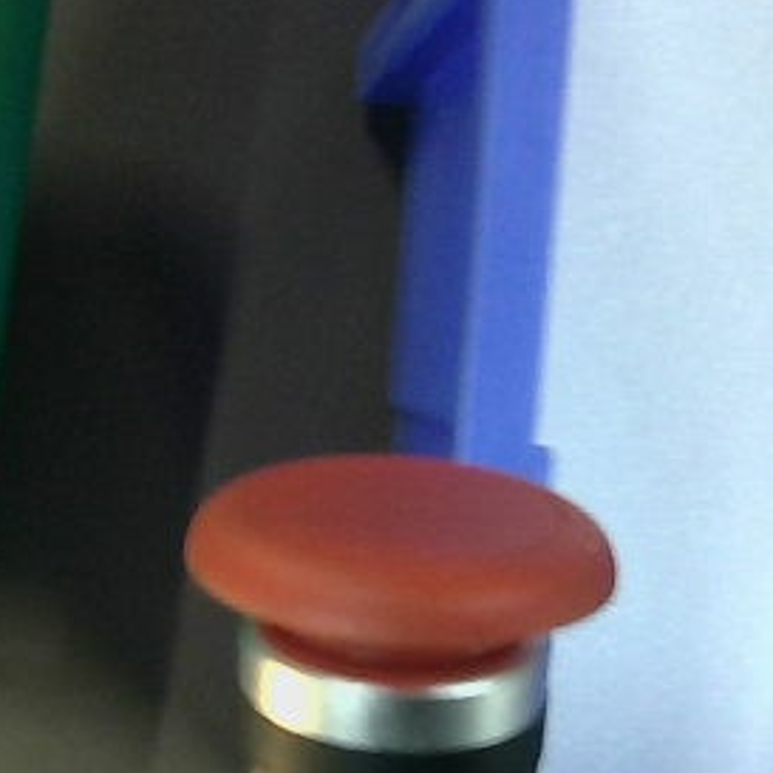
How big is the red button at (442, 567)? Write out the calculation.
Real span: about 4.1 cm
Endpoints: (191, 567), (613, 567)
Apparent span = 613 - 191 = 422 px
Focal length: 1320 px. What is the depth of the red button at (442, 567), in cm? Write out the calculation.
Distance from the camera = focal length * real span / apparent span = 1320 * 4.1 / 422 = 12.8 cm
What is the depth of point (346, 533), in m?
0.126
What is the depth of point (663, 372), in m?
0.306
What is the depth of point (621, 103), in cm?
29.7
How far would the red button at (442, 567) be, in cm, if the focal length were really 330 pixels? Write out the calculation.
Distance from the camera = focal length * real span / apparent span = 330 * 4.1 / 422 = 3.2 cm
